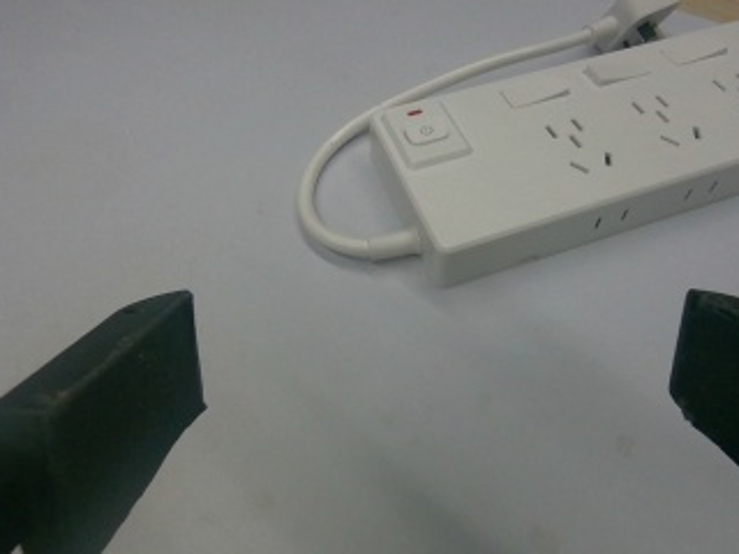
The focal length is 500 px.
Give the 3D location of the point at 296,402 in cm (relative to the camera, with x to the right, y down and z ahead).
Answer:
(-2.6, 4.5, 18.0)

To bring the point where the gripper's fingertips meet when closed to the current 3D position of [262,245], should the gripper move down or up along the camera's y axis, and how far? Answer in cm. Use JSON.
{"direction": "up", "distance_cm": 2.2}

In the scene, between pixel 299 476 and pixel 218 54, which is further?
pixel 218 54

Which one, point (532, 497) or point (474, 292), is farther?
point (474, 292)

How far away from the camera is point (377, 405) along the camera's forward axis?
0.178 m

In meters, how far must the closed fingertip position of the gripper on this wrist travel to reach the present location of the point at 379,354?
0.080

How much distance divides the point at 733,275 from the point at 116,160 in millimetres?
290

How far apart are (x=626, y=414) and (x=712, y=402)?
98 mm

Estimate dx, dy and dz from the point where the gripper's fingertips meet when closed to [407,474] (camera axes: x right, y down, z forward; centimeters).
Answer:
(0.0, 5.7, 5.2)

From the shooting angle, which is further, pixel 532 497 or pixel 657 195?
pixel 657 195

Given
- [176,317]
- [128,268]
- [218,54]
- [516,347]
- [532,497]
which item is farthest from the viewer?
[218,54]

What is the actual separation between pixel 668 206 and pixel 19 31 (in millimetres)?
406

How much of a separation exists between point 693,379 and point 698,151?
160mm

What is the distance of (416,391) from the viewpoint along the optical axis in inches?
7.07

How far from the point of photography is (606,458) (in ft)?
0.534

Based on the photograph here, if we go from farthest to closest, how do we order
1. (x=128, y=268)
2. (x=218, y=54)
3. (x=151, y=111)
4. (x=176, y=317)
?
(x=218, y=54) → (x=151, y=111) → (x=128, y=268) → (x=176, y=317)

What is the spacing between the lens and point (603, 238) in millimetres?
212

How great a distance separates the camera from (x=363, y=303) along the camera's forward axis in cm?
20.2

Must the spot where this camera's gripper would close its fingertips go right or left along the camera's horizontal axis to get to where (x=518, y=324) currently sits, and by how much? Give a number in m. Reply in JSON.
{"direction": "right", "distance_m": 0.045}

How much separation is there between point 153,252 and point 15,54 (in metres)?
0.210

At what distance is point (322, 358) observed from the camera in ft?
0.621

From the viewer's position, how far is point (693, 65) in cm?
23.4

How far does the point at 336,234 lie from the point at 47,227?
137 millimetres

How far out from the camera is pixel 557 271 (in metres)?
0.204

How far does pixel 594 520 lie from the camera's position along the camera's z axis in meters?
0.153

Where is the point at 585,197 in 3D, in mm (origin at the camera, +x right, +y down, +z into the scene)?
(85, -31, 193)

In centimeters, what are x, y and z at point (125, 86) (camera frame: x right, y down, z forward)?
(-14.1, -11.1, 29.4)
